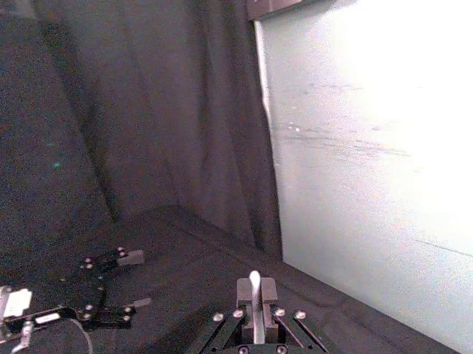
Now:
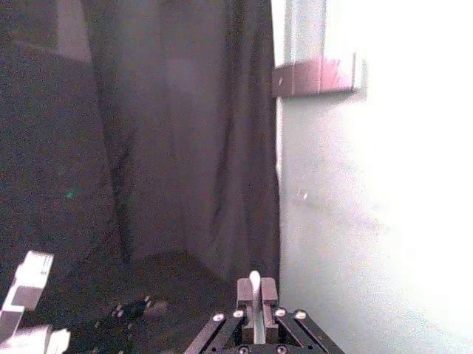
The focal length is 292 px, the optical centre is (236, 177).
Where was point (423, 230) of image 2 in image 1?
[429, 146]
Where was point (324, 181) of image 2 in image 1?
[317, 109]
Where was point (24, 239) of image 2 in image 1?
out of view
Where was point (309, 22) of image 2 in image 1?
out of view
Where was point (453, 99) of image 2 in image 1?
out of view
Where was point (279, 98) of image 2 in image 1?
[258, 20]
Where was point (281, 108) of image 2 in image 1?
[262, 33]
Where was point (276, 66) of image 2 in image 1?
out of view
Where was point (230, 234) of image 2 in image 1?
[223, 181]
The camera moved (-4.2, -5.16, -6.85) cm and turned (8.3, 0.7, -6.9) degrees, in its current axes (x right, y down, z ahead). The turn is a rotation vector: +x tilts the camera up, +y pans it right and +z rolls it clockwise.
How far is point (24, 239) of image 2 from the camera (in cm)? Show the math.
Match in image 1: out of view, so can't triangulate
Depth by eye ≈ 69.6 cm
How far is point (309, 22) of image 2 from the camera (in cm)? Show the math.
Match in image 1: out of view, so can't triangulate
Depth by eye ≈ 78.5 cm
